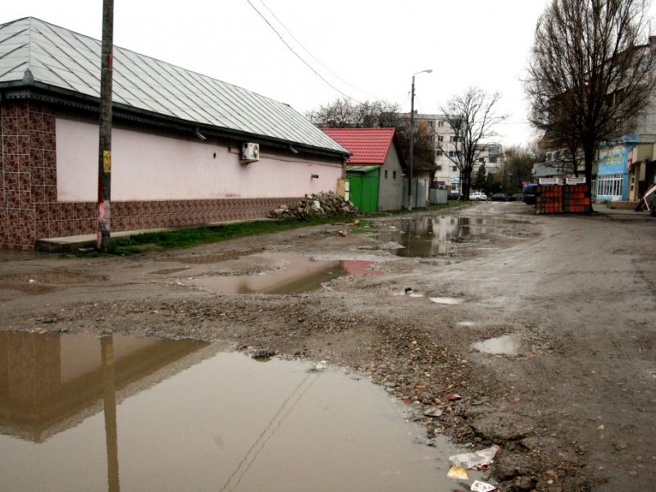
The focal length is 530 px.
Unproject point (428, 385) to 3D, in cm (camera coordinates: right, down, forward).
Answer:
(84, 117, 444)

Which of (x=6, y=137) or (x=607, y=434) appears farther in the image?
(x=6, y=137)

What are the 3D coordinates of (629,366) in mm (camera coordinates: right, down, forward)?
(2738, 1091, 4810)

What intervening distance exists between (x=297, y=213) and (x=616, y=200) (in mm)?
32645

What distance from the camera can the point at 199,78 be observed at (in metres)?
22.0

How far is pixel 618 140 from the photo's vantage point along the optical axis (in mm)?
41623

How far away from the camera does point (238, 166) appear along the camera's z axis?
2003 centimetres

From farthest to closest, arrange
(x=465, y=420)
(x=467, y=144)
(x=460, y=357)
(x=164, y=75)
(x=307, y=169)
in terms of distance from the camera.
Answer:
1. (x=467, y=144)
2. (x=307, y=169)
3. (x=164, y=75)
4. (x=460, y=357)
5. (x=465, y=420)

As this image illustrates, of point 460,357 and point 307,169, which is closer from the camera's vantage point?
point 460,357

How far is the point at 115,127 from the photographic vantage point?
14.2 meters

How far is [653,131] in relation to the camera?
4202cm

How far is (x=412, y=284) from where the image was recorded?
28.8 feet

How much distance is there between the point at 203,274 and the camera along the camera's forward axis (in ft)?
32.1

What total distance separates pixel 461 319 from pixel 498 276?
11.2 feet

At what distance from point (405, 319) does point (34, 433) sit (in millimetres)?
3954

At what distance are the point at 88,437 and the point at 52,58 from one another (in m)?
12.4

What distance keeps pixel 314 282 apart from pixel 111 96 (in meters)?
6.15

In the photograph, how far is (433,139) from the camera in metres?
66.2

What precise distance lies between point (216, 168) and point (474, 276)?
461 inches

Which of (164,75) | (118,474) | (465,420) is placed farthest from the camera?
(164,75)

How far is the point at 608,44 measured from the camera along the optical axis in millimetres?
30202

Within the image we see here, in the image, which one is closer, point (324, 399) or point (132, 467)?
point (132, 467)

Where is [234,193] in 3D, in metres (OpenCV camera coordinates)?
(-3.49, -1.95, 20.05)
